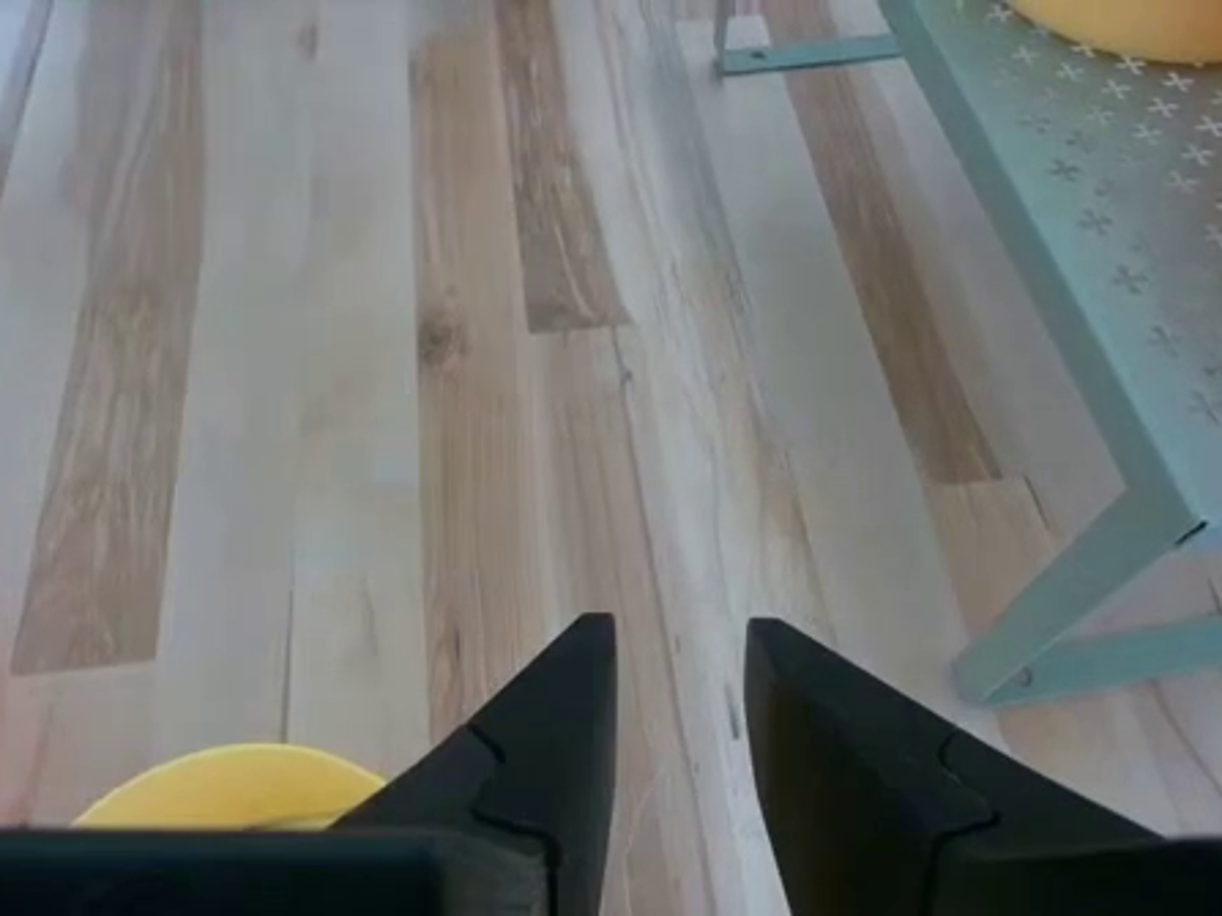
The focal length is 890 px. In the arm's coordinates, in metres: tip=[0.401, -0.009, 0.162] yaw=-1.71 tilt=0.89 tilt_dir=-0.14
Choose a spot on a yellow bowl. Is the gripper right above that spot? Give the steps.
Yellow bowl: at (225, 788)
Going straight down, the gripper lands at: (642, 863)
Gap right in the picture ≈ -0.110 m
Gap up in the picture ≈ 0.013 m
Picture right, in the arm's axes = (cos(yaw), sin(yaw)) = (cos(-1.71), sin(-1.71)) = (-0.139, -0.990)
Picture up, in the arm's axes = (-sin(yaw), cos(yaw)) = (0.990, -0.139)
Move = gap right × picture right + gap up × picture up = -0.110 × (-0.139, -0.990) + 0.013 × (0.990, -0.139) = (0.028, 0.107) m
Target = tip + move = (0.401, -0.009) + (0.028, 0.107) = (0.429, 0.098) m
Distance to move = √(0.028² + 0.107²) = 0.111 m
Lined up (within 0.02 m)? 0.111 ≥ 0.02, so no
